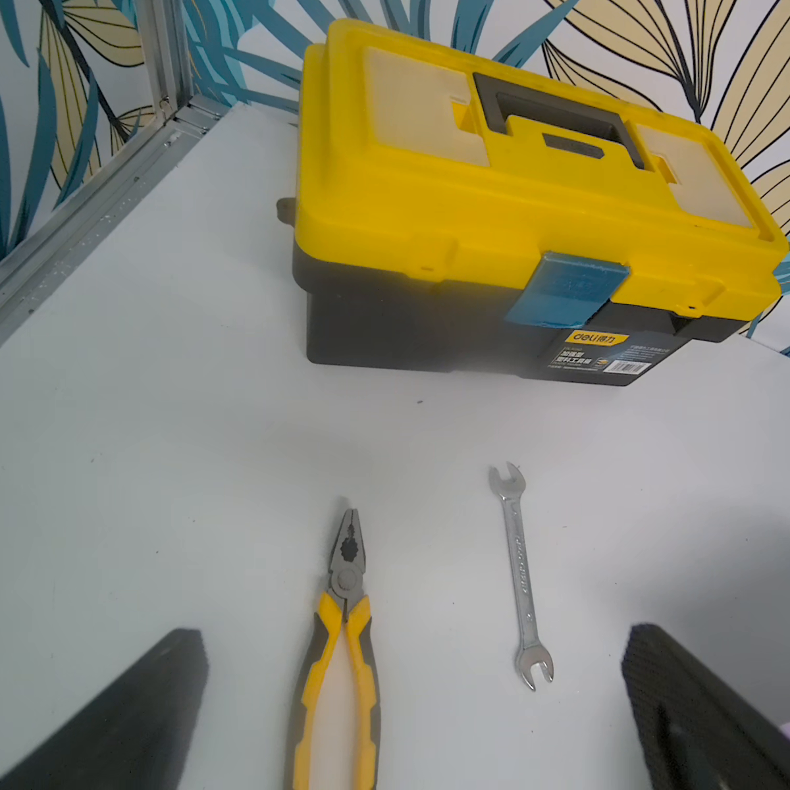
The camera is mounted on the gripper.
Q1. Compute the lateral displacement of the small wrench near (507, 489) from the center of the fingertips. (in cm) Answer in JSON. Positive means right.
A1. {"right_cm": 7.8}

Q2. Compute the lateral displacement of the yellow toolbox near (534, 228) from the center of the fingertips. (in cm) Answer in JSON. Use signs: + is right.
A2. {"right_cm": 7.2}

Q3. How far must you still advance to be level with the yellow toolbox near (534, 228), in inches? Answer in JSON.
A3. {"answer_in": 8.4}

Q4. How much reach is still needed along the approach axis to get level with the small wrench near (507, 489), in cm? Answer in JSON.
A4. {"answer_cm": 22.7}

